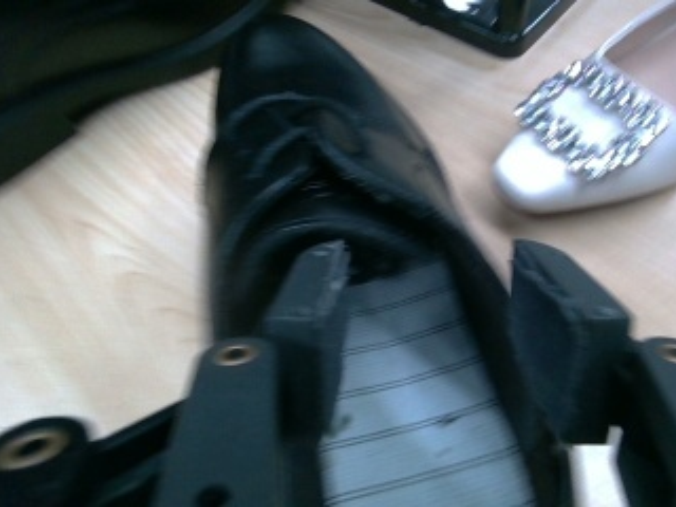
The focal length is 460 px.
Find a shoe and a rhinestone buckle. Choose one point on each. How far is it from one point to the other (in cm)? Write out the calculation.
Shoe: pixel (628, 121), depth ≈ 18.7 cm
Rhinestone buckle: pixel (592, 161), depth ≈ 18.7 cm
Gap in the image plane ≈ 2.2 cm
Depth gap = 18.7 - 18.7 = 0.0 cm
Straight-line distance = sqrt(gap in the image plane^2 + depth gap^2) = sqrt(2.2^2 + 0.0^2) = 2.2 cm
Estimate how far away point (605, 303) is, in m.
0.073
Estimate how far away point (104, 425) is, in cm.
18.9
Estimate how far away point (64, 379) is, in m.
0.200
